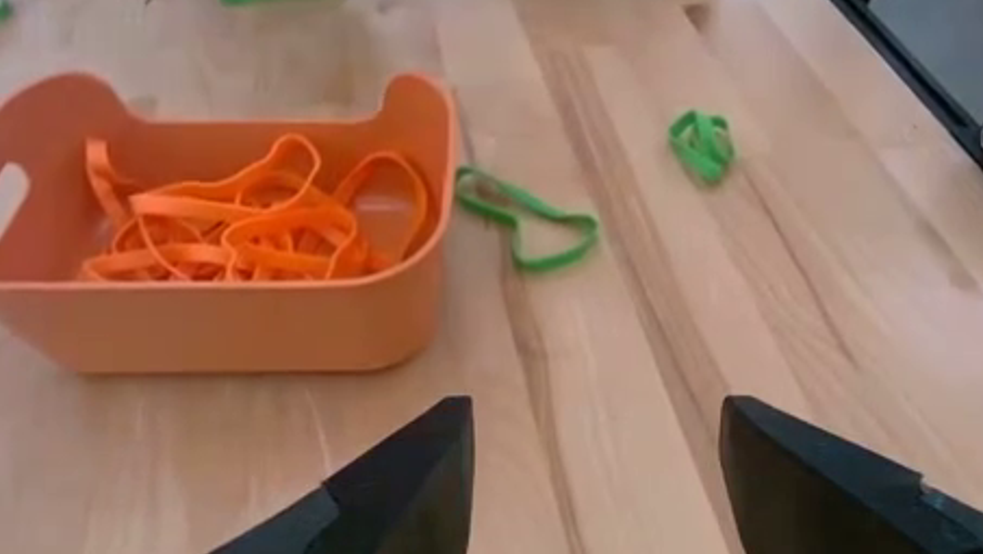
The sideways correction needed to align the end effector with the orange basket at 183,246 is 132 mm to the left.
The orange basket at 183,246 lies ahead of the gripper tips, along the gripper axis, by 138 mm.
